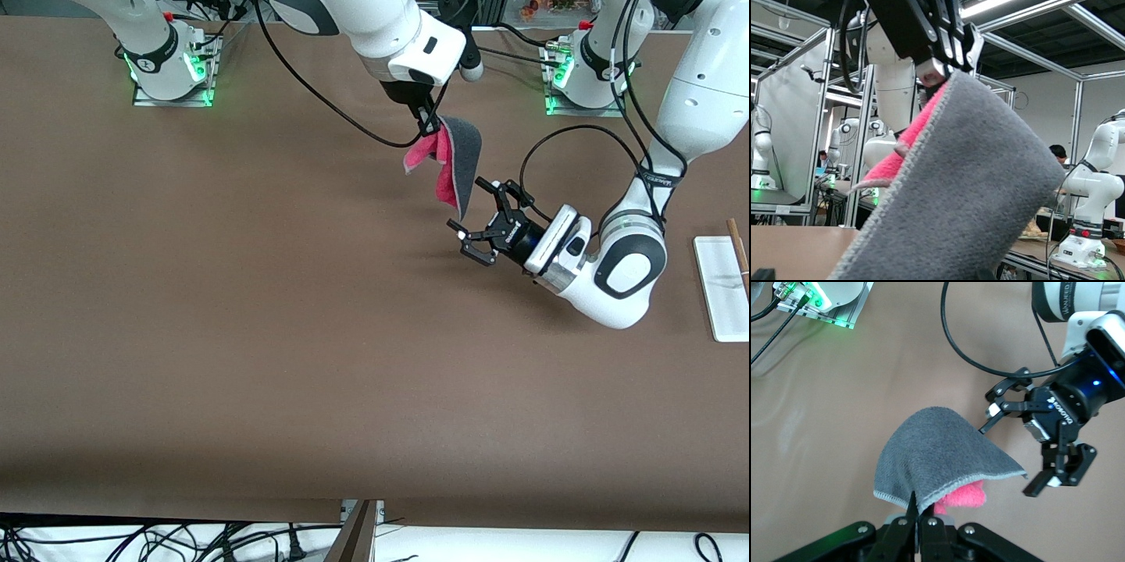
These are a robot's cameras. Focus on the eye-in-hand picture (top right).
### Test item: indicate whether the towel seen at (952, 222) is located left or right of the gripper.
That's right.

